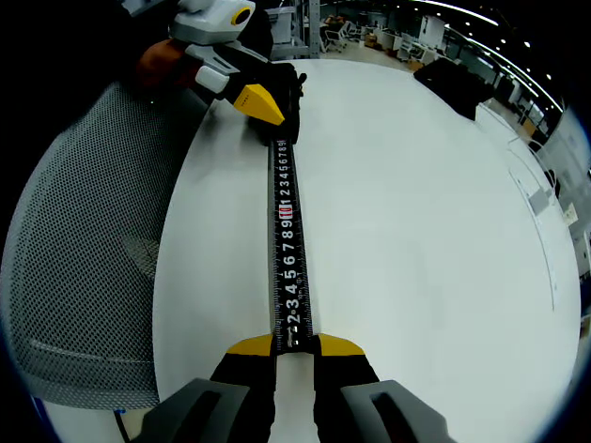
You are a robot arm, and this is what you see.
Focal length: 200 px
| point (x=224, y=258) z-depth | 15 centimeters. |
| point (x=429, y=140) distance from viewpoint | 22 centimeters. |
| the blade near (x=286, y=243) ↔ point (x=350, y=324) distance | 7 centimeters. |
